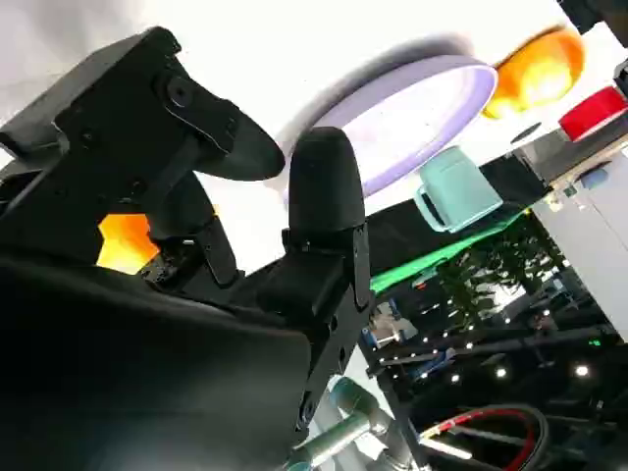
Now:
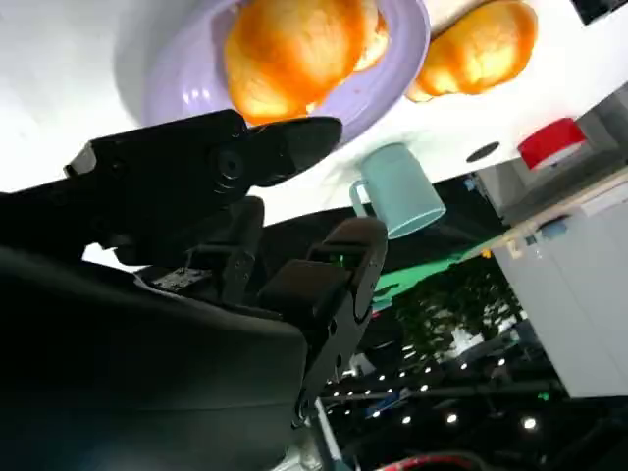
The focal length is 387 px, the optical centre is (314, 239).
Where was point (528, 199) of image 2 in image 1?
[564, 152]
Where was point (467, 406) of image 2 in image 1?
[515, 359]
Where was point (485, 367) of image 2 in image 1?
[530, 319]
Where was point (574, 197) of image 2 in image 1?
[614, 144]
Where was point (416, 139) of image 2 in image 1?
[467, 139]
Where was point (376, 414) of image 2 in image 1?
[424, 375]
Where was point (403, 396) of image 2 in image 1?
[450, 356]
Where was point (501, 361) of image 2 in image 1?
[546, 312]
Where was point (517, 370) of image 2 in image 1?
[564, 319]
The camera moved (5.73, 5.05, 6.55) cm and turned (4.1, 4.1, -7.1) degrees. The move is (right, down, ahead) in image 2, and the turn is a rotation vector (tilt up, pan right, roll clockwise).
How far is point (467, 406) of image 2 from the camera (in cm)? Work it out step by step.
Same point in image 1: (515, 359)
Lens distortion: small
Corrected for the turn = (515, 359) rotated by (-4.1, -4.1, 7.1) degrees = (468, 408)
Parallax in y = 408 - 406 = 2 px, too small to triangulate
Depth by eye: about 445.8 cm
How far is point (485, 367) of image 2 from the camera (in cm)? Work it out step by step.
Same point in image 1: (530, 319)
Lens distortion: small
Corrected for the turn = (530, 319) rotated by (-4.1, -4.1, 7.1) degrees = (486, 369)
Parallax in y = 369 - 367 = 2 px, too small to triangulate
Depth by eye: about 443.0 cm
